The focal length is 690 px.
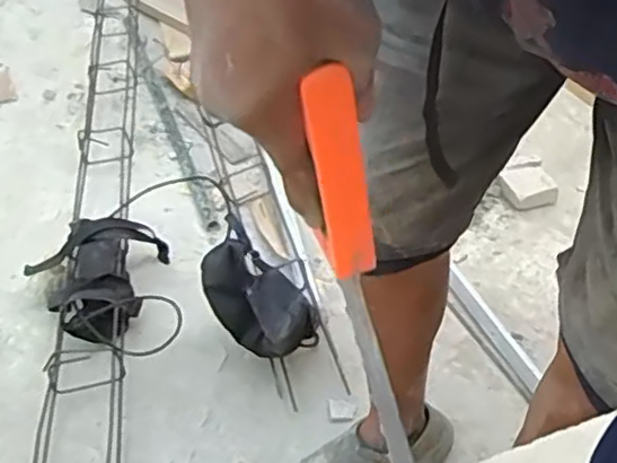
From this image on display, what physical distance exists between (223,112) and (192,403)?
0.921 m

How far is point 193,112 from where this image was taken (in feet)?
5.898

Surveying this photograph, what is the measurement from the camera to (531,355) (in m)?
1.181

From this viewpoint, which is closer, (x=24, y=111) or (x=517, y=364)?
(x=517, y=364)

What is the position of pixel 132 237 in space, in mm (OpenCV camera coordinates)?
(-331, 12, 1333)

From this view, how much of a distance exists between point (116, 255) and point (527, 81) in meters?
0.887

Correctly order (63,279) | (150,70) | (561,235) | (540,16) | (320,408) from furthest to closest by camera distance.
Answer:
(150,70) > (561,235) > (63,279) > (320,408) > (540,16)

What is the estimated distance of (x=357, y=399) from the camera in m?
1.111

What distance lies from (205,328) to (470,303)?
0.500 metres

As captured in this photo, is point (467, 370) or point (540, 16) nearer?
point (540, 16)

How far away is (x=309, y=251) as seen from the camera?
1384 mm

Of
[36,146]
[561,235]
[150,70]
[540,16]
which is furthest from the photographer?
[150,70]

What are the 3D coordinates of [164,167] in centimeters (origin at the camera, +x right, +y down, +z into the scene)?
(-34.3, -15.2, 168.1)

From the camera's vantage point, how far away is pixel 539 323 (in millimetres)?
1252

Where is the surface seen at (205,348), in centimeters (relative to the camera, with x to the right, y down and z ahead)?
(-17.8, 20.5, 121.6)

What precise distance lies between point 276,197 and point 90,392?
1.830 feet

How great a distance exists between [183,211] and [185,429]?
560 mm

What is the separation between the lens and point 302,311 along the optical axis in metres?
1.053

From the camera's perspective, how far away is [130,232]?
1.327m

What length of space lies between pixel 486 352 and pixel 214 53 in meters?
1.011

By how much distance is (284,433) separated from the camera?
1091mm

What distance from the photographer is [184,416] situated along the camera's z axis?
3.682 ft

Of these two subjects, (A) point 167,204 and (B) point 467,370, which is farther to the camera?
(A) point 167,204
